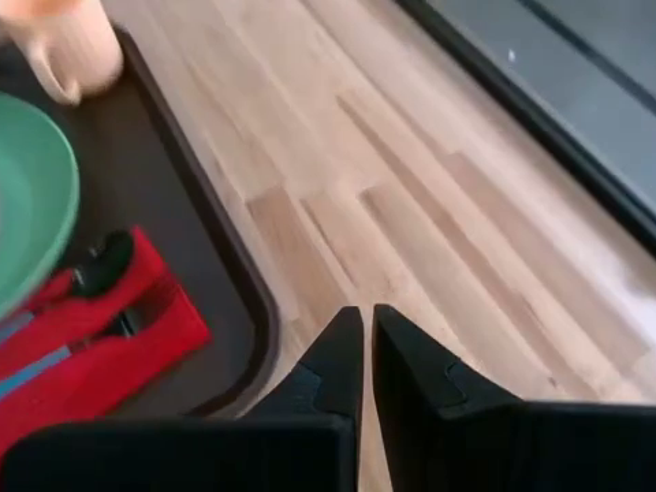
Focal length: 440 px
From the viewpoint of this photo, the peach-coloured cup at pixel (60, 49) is thirty-eight centimetres away.
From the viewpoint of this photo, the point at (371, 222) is thirty-eight centimetres away.
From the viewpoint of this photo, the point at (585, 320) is thirty-four centimetres away.
